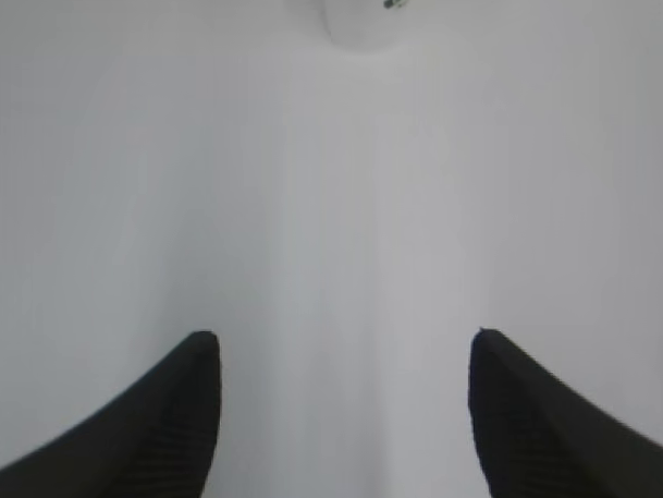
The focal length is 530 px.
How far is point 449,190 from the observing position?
13.86 inches

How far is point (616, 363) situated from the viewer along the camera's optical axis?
0.311m

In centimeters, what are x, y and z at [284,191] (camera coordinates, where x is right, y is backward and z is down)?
(-3.1, -35.4, -3.8)

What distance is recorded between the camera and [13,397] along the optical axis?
1.026ft

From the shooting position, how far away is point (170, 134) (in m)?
0.369

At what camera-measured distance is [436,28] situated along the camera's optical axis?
15.51 inches

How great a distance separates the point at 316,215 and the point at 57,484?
285mm

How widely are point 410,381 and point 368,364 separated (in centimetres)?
2.6

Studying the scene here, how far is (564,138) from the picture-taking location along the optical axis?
362 mm

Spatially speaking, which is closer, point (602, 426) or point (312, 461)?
point (602, 426)

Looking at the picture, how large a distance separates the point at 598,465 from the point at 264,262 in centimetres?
27.8

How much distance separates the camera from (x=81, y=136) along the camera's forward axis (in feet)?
1.213

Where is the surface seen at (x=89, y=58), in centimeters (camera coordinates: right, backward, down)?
(-17.7, -39.1, -13.9)

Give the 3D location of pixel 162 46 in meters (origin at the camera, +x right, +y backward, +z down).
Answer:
(-0.124, -0.394, -0.150)

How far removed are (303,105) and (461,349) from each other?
0.196m

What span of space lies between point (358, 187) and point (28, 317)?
218mm

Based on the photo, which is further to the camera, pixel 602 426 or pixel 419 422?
pixel 419 422

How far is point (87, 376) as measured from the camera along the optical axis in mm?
316

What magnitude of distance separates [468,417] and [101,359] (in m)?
0.213

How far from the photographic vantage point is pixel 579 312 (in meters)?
0.322

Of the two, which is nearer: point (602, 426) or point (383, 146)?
point (602, 426)
